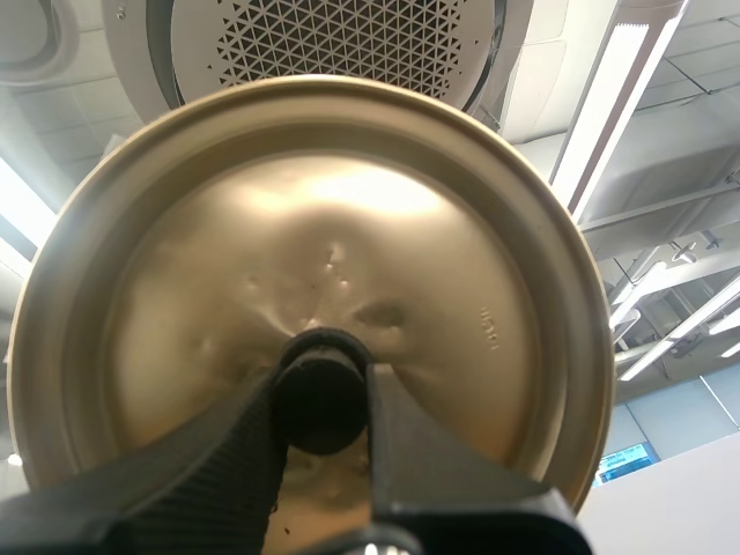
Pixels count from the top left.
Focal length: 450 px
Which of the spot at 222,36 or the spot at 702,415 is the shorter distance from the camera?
The spot at 222,36.

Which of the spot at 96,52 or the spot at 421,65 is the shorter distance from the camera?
The spot at 421,65.

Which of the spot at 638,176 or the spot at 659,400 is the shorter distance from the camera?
The spot at 638,176.

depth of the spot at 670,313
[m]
Around 4.75 m.

